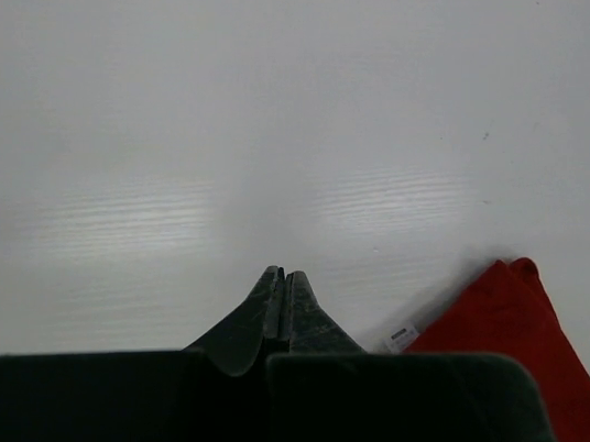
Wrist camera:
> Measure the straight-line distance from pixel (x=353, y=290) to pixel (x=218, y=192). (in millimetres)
Approximately 118 mm.
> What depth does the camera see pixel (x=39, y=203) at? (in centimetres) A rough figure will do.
Pixel (x=39, y=203) sits about 28 cm away.
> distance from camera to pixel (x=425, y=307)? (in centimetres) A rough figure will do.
Somewhere near 32 cm.
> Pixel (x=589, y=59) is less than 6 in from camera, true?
No.
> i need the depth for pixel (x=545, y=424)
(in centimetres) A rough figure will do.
Somewhere near 3 cm.
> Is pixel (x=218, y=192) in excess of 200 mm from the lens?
Yes.
